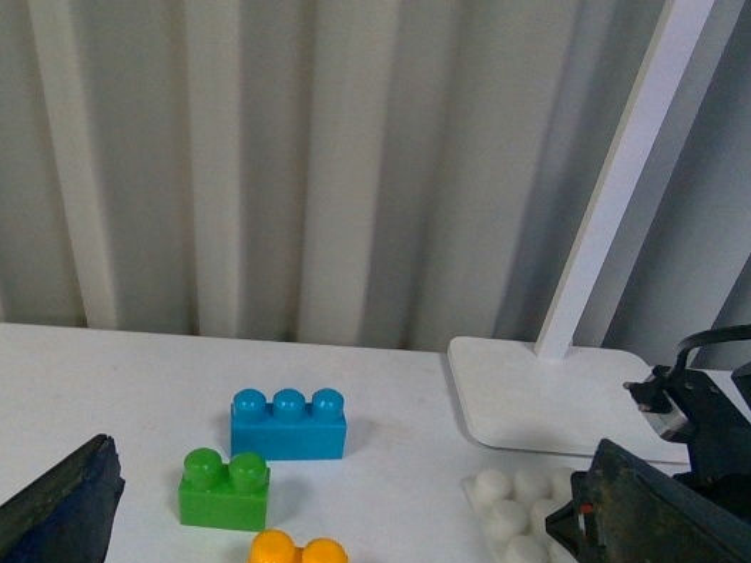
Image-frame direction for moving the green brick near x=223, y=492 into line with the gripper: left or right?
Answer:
right
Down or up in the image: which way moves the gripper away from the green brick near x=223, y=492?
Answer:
up
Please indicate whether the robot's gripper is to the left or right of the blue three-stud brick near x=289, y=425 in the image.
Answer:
right
